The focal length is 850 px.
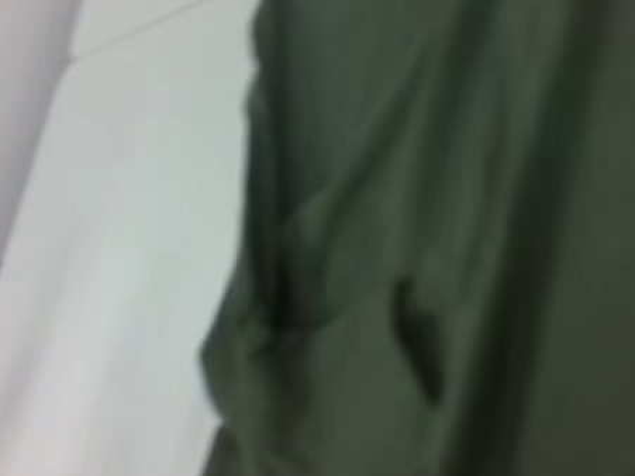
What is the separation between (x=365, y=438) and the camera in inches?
14.05

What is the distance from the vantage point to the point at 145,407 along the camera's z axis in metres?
0.553

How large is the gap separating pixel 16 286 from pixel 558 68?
606 mm

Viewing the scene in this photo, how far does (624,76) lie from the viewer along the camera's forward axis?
1.063 feet

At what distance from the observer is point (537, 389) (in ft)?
1.014

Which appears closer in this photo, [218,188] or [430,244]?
[430,244]

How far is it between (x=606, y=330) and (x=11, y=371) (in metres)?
0.582

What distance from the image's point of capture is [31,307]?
75.7 centimetres

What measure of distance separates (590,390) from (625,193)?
0.237 ft

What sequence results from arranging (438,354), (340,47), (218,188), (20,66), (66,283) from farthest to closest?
(20,66), (66,283), (218,188), (340,47), (438,354)

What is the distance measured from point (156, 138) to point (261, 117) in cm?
21.3

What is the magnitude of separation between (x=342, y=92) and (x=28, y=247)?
456mm

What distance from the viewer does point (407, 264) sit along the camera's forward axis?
37.7 centimetres

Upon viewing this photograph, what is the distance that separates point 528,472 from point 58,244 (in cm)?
54.8

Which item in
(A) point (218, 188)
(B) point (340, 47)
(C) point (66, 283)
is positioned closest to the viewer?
(B) point (340, 47)

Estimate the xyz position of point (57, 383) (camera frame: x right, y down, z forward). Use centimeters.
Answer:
(-20.1, 11.2, 66.8)

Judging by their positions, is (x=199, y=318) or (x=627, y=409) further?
(x=199, y=318)

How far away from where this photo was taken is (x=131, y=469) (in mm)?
542

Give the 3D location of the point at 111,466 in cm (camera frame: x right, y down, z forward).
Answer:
(-13.3, 14.9, 56.2)

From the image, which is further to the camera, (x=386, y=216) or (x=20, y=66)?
(x=20, y=66)

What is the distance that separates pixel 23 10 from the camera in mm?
919

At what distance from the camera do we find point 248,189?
0.450 metres

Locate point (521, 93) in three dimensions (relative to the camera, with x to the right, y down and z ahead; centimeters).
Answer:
(8.4, -6.0, 35.1)
